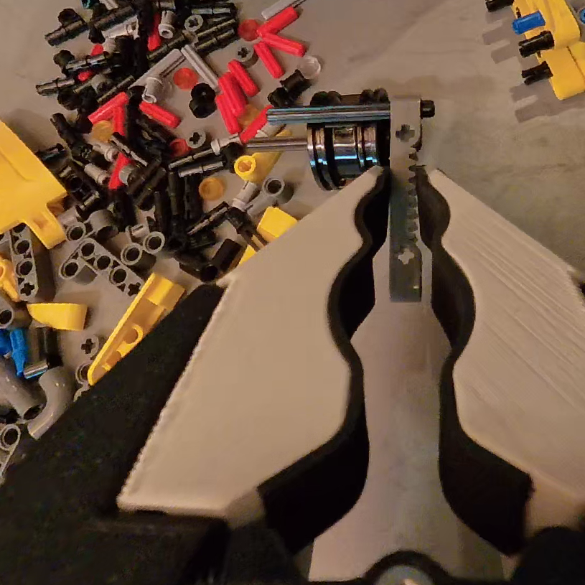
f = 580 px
1. how much behind the point at (204, 368) is the point at (208, 269)
(Unit: millimetres) Digits only.
104
2. From where this photo was taken, how far away is the point at (36, 555), in millimetres? Digits only.
69
3. How long would a straight line from the point at (204, 368) to the point at (36, 555) be, in millimetres? Digits only.
27
4. Let me know the depth of the point at (479, 405). (Unit: millimetres) Digits only.
74
5. does the camera sit more than 200 mm from the point at (339, 354)
Write 1 for yes and 0 for no.
0
6. How far does the camera sit from the point at (170, 357), in millimetres? Digits only.
88
